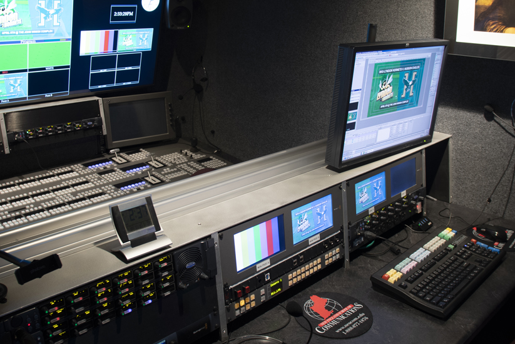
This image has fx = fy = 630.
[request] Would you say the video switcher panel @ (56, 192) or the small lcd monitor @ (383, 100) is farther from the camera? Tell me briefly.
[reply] the video switcher panel
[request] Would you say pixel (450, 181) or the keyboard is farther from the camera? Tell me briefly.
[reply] pixel (450, 181)
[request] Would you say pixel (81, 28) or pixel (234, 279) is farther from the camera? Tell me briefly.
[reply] pixel (81, 28)
